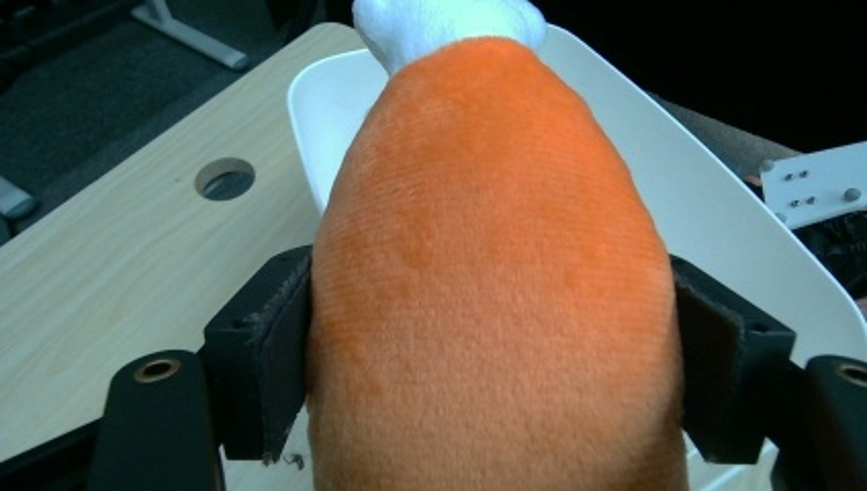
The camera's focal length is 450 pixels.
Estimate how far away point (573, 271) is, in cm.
6.6
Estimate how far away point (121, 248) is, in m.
0.332
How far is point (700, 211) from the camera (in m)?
0.246
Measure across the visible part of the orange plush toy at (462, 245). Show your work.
Actual size ~ 6.1 cm
Endpoints: (315, 245), (661, 245)
Size in pixels = 661 - 315 = 346 px
